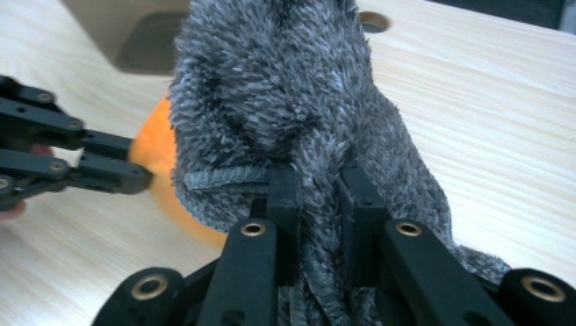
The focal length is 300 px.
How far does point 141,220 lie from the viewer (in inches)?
9.14

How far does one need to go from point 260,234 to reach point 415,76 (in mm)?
312

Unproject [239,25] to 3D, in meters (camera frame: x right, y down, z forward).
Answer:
(-0.014, -0.040, 0.085)

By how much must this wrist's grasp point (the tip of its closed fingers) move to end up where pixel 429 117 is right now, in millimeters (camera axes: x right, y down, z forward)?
(131, -51, 176)

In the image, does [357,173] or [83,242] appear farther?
[83,242]

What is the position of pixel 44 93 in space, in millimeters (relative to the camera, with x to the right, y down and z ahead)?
(-141, -41, 170)

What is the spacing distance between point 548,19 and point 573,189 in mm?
1711

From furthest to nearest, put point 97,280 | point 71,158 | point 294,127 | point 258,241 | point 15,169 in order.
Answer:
1. point 71,158
2. point 97,280
3. point 15,169
4. point 294,127
5. point 258,241

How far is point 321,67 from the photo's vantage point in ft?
0.29

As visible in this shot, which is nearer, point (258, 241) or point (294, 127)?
point (258, 241)

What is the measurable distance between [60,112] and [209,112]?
13.9cm

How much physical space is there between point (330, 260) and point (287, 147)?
3.6cm

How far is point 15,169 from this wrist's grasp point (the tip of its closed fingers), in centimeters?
14.4

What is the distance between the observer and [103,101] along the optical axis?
0.30m

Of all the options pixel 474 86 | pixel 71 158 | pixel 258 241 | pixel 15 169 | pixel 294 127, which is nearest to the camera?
pixel 258 241

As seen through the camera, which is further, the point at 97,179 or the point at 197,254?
the point at 197,254

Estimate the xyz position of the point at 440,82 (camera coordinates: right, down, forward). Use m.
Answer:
(0.165, -0.087, 0.316)

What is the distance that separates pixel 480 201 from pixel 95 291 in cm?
29.8

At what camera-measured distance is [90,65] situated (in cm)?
33.6

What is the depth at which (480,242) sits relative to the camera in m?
0.22

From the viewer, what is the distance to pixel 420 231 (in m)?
0.07

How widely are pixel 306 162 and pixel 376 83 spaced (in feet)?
0.84

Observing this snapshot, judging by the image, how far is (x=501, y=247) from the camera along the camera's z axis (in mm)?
217

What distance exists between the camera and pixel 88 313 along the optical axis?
0.20m

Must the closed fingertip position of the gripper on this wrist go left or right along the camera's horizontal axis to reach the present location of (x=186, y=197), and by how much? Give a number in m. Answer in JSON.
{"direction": "left", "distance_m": 0.041}

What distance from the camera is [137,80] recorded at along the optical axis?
0.32 m

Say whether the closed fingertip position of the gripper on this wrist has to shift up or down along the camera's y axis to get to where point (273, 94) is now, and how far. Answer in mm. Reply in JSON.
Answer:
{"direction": "up", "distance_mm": 27}
